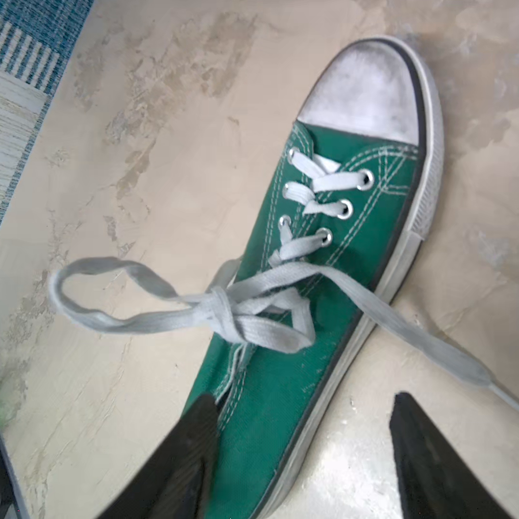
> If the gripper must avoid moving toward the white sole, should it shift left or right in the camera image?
left
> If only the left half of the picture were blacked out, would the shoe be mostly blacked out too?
no
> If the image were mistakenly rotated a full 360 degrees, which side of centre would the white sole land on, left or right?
right
